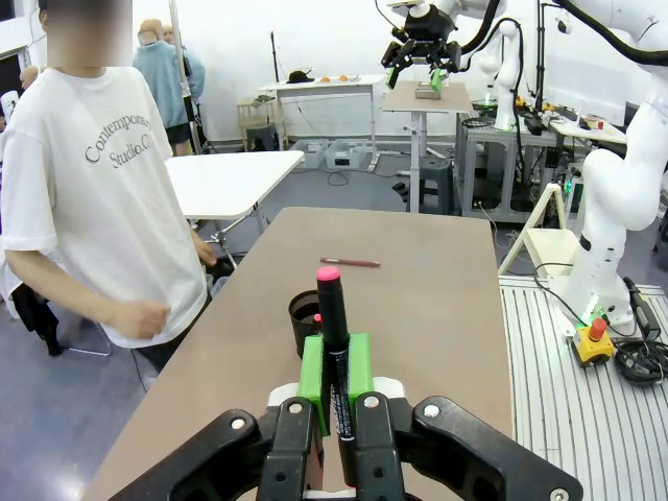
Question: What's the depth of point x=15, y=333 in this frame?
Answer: 2.05 m.

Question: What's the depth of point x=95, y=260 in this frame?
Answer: 0.60 m.

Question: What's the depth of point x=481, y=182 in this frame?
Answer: 2.72 m.

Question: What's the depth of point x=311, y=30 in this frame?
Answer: 3.80 m.

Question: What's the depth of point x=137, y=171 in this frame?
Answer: 0.65 m.

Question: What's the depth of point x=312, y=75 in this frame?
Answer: 4.10 m.

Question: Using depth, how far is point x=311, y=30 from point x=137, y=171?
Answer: 3.99 m.

